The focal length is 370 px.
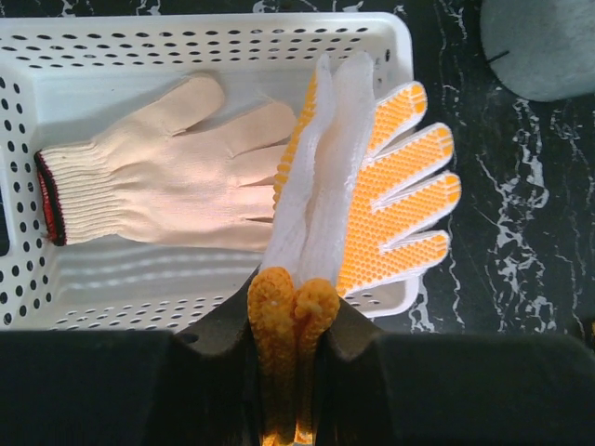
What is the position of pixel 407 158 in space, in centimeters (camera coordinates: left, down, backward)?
(-5.4, -3.1, -16.8)

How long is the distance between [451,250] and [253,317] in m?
0.319

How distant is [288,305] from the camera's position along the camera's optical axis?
3.35 inches

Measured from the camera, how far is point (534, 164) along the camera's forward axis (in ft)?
1.176

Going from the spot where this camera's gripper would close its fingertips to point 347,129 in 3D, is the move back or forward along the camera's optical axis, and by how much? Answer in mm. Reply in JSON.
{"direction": "back", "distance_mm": 25}

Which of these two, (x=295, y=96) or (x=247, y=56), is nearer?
(x=247, y=56)

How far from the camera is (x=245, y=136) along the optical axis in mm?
306

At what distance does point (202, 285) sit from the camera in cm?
32.6

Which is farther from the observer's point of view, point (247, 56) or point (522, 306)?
point (522, 306)

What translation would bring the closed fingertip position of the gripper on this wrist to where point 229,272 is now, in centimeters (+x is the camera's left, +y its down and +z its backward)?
(5.4, 2.3, -17.7)

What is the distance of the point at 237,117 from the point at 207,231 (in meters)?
0.100

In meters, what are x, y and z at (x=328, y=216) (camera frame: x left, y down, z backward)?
(-0.011, -0.003, -0.104)

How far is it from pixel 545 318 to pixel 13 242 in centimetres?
48.8

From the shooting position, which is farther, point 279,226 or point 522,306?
point 522,306

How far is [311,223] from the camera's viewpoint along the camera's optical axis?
0.336 ft

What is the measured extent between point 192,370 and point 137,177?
279 mm

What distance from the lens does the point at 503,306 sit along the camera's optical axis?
1.217 feet

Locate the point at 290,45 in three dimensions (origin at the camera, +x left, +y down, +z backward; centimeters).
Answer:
(0.0, -13.6, -27.3)

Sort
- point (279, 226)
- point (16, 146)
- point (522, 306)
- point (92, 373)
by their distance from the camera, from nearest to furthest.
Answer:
point (92, 373)
point (279, 226)
point (16, 146)
point (522, 306)

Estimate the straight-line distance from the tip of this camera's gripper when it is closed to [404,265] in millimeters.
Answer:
60

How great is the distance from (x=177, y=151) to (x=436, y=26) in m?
0.260

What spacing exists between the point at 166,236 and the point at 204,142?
8.4cm

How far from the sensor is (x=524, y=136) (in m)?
0.354

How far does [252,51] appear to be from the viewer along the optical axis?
27.7 centimetres

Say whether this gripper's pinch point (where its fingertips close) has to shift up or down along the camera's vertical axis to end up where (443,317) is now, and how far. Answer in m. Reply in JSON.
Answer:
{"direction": "down", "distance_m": 0.073}

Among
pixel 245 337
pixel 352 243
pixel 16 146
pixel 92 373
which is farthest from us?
pixel 16 146

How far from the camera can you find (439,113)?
340 millimetres
